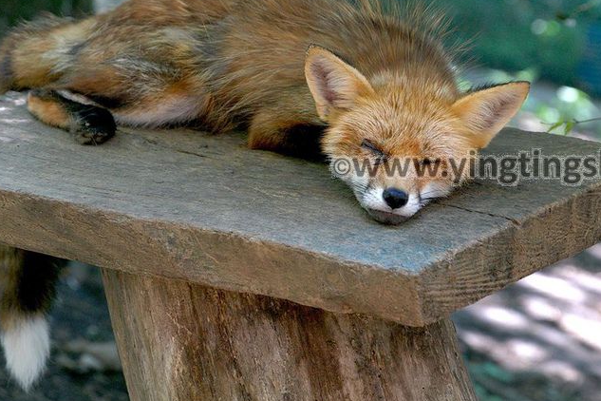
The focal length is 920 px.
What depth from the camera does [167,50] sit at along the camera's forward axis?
2.93m

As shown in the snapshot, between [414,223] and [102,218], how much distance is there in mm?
751

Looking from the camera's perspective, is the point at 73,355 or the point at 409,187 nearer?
the point at 409,187

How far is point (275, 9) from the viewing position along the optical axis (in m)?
2.96

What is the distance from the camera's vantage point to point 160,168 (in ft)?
8.34

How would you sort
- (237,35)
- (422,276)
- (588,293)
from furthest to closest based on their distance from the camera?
(588,293), (237,35), (422,276)

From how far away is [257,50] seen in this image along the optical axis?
9.38ft

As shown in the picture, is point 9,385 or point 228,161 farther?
point 9,385

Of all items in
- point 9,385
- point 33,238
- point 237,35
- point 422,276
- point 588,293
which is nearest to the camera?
point 422,276

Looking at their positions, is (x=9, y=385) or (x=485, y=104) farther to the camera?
(x=9, y=385)

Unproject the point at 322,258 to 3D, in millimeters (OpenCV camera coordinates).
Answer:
(46, 124, 1983)

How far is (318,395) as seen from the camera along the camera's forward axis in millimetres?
2421

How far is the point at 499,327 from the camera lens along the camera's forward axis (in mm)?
5693

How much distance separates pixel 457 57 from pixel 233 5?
777mm

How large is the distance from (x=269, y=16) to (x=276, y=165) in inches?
22.9

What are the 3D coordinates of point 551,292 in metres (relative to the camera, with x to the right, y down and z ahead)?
(1.63, 0.59, 6.15)

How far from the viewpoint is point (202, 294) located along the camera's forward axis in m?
2.46

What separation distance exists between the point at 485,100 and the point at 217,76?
866 mm

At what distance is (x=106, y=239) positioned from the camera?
86.9 inches

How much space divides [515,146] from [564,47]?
6943 mm

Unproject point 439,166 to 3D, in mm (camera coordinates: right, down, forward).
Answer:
(356, -87, 2396)

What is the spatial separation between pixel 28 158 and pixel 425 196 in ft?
3.58

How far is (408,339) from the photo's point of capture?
2515mm
